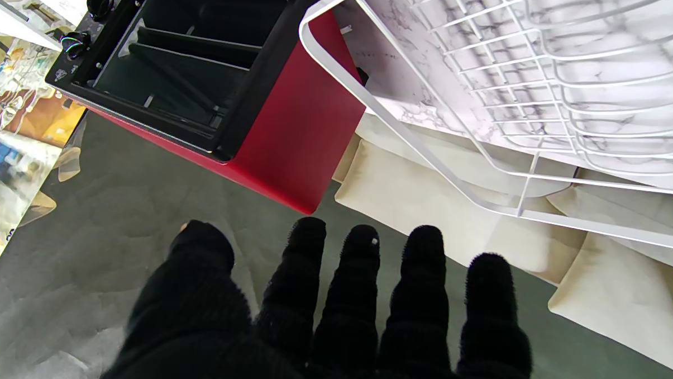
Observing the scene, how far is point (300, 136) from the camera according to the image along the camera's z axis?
0.310 metres

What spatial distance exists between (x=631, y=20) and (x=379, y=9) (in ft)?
0.613

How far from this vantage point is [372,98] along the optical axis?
0.250m

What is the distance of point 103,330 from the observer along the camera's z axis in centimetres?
69.6

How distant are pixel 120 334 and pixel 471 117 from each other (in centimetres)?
84.8

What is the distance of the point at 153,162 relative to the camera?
79.8cm

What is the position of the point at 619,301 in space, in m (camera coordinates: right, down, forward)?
(0.428, 0.168, 0.450)

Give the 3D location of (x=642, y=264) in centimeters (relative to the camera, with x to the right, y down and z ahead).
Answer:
(46.8, 11.5, 45.7)

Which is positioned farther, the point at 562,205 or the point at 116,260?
the point at 116,260

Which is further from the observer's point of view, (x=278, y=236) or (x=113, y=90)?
(x=278, y=236)

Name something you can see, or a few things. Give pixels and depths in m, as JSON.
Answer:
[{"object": "oven", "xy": [296, 128], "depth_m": 0.301}]

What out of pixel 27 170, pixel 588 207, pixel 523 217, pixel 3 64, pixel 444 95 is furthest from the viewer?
pixel 3 64

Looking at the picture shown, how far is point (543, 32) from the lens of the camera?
237 millimetres

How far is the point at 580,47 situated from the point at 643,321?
44.9 cm

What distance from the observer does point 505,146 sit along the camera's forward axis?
0.401m

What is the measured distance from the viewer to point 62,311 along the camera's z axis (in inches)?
28.84

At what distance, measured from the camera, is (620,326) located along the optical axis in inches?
17.35

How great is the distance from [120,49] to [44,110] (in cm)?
157.9
